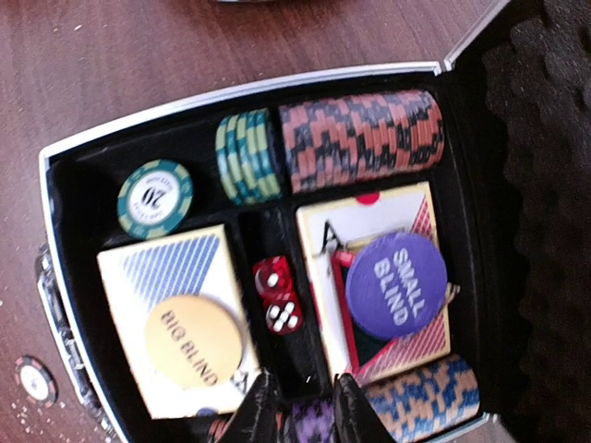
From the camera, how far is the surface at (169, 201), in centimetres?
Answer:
13.5cm.
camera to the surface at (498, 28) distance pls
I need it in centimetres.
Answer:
8.8cm.
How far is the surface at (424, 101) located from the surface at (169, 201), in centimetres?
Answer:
12.2cm.
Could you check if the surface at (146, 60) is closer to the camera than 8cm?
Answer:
No.
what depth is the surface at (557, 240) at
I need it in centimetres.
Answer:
9.7cm.
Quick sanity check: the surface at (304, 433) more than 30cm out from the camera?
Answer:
No.
